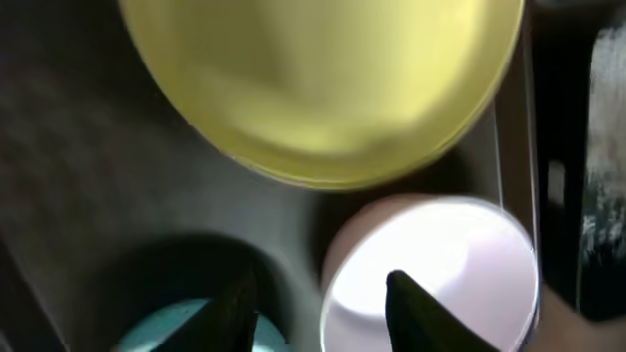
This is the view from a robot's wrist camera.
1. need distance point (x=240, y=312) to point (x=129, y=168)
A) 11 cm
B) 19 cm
A)
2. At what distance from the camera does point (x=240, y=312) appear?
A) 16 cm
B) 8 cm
B)
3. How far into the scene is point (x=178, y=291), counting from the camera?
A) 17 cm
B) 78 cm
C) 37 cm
A)
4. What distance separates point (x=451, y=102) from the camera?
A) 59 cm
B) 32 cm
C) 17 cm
C)
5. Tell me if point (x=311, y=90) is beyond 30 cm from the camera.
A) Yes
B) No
B)
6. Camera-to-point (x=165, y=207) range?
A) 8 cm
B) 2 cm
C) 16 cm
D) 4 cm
C)
